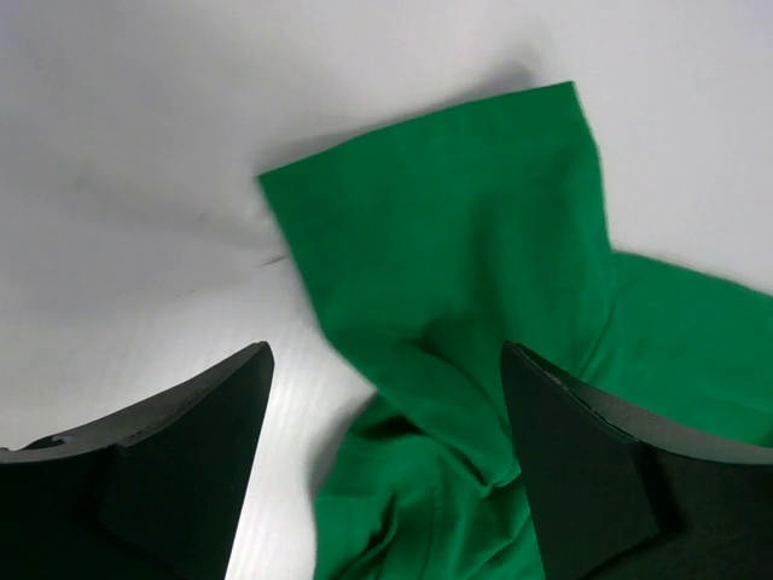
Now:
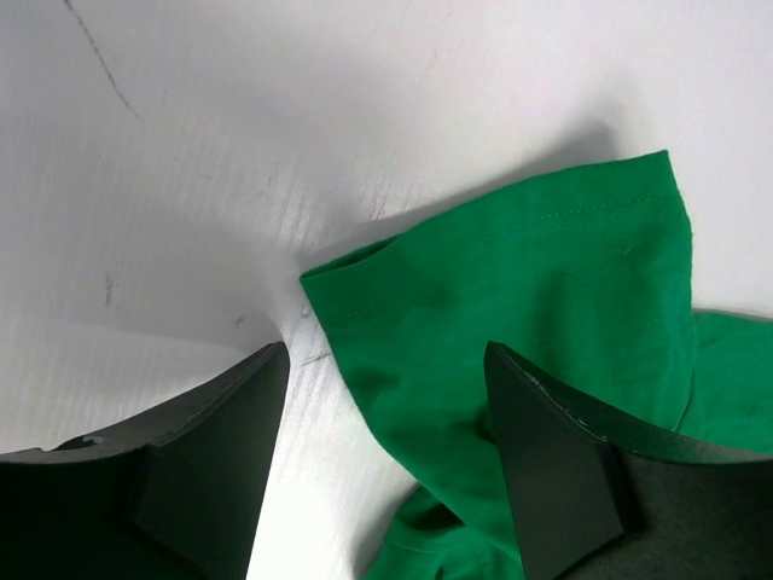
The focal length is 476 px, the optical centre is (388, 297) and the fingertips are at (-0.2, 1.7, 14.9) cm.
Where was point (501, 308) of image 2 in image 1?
[441, 225]
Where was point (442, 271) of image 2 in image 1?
[389, 185]
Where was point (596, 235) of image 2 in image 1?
[519, 158]
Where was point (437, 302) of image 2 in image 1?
[385, 214]
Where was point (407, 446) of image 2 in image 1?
[363, 357]
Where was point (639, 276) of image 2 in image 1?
[558, 195]
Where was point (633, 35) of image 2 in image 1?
out of view
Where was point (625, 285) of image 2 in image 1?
[546, 204]
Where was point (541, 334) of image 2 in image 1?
[477, 252]
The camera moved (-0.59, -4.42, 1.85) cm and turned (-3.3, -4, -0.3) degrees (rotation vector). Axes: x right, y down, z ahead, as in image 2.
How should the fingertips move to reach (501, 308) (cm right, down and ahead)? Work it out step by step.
Match in image 1: (441, 225)
Lens distortion: small
With the camera's turn undone = (441, 225) rotated by (3.3, 4, 0.3) degrees = (476, 196)
Parallax in y = 196 - 308 = -112 px
Pixels from centre = 196 - 297 = -101 px
Depth = (focal length * move down - pixels from centre * move ahead) / parallax = (476 * (-4.42) - (-101) * 1.85) / (-112) = (-2103.92 - (-186.85)) / (-112) = -1917.07 / (-112) = 17.1 cm
Right of the camera = (x - centre x) * depth / focal length = (501 - 388) * 17.1 / 476 = 4.1 cm
Down from the camera = (y - centre y) * depth / focal length = (308 - 297) * 17.1 / 476 = 0.4 cm
Offset = (right, down, depth) - fingertips = (4.1, 0.4, 17.1) - (-0.2, 1.7, 14.9) = (4.3, -1.3, 2.2) cm
Between the fingers? no
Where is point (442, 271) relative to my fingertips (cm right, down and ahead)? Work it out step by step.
Match in image 1: (389, 185)
Lens distortion: small
With the camera's turn undone = (389, 185) rotated by (3.3, 4, 0.3) degrees = (423, 155)
Parallax in y = 155 - 271 = -116 px
Pixels from centre = 155 - 297 = -142 px
Depth = (focal length * move down - pixels from centre * move ahead) / parallax = (476 * (-4.42) - (-142) * 1.85) / (-116) = (-2103.92 - (-262.7)) / (-116) = -1841.22 / (-116) = 15.9 cm
Right of the camera = (x - centre x) * depth / focal length = (442 - 388) * 15.9 / 476 = 1.8 cm
Down from the camera = (y - centre y) * depth / focal length = (271 - 297) * 15.9 / 476 = -0.9 cm
Offset = (right, down, depth) - fingertips = (1.8, -0.9, 15.9) - (-0.2, 1.7, 14.9) = (2.0, -2.6, 1.0) cm
Between the fingers? no
